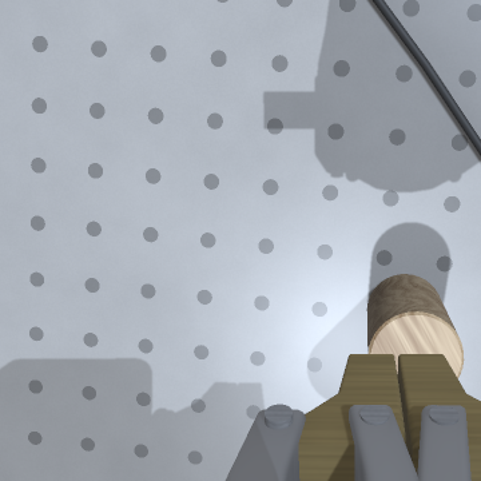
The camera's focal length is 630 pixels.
1. distance from camera to the cylinder @ (412, 321)?
7.6 inches
2. Quick one: lateral offset from the jaws to the cylinder @ (412, 321)?
right by 0.4 inches
3. Where is point (154, 402) relative to my fingertips, in my own frame?
left by 3.5 inches, down by 3.3 inches, forward by 4.5 inches
